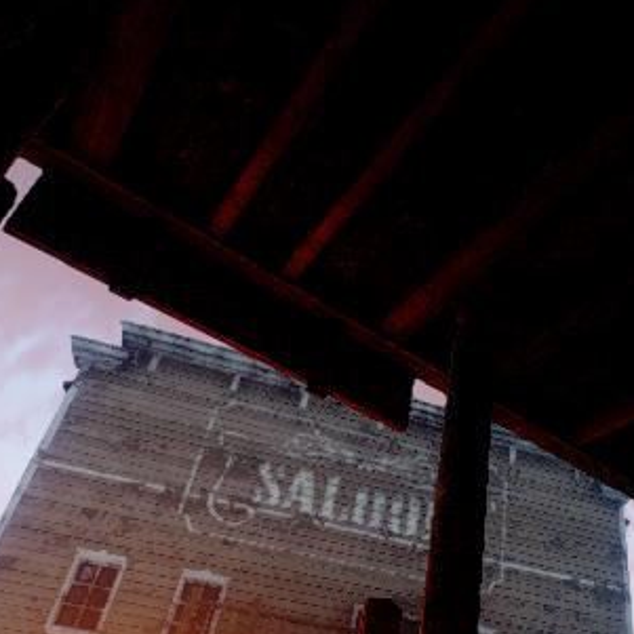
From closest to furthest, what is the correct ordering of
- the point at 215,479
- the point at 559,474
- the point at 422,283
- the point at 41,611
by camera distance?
the point at 422,283 → the point at 41,611 → the point at 215,479 → the point at 559,474

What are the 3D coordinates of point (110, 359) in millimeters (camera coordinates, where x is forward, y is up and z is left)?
(17073, -1130, 4628)

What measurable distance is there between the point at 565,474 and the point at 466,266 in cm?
1581

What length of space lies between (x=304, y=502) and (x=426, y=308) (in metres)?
12.8

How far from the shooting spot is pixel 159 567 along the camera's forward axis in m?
14.1

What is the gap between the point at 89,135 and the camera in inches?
126

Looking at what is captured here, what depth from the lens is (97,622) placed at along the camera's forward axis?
13898mm

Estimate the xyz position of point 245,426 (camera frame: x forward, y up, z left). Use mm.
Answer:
(16637, -2705, 1629)

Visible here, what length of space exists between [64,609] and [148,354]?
6.02 m

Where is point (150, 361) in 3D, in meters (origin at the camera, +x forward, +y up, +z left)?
(17.45, -1.20, 3.85)

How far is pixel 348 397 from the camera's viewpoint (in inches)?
134

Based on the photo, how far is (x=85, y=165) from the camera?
3.27 meters

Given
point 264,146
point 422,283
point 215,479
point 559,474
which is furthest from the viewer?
point 559,474

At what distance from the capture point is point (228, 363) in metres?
17.5

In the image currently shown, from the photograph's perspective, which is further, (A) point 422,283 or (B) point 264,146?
(A) point 422,283

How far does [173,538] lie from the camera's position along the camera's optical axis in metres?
14.6

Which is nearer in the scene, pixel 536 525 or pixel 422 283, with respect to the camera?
pixel 422 283

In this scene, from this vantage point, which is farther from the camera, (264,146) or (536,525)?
(536,525)

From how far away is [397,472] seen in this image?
16393 millimetres

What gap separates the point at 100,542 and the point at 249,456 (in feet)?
11.7

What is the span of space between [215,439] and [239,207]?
13580mm

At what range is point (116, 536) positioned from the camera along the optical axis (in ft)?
47.5

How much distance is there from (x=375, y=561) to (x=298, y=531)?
6.17 ft
